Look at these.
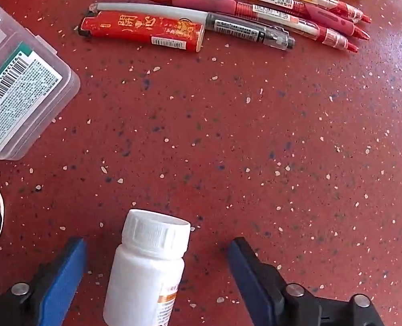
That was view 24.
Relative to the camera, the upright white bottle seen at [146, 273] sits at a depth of 9.7 centimetres.
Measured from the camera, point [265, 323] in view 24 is 6.9 centimetres away.
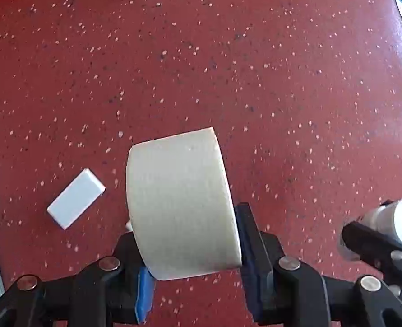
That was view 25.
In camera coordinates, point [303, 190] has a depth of 25.5 centimetres.
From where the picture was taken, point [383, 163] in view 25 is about 27.3 centimetres away.
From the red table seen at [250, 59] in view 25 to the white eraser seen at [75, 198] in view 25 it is 20.7 centimetres.
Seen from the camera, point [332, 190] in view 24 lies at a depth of 14.0 centimetres.
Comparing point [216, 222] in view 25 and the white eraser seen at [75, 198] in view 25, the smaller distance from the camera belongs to point [216, 222] in view 25.
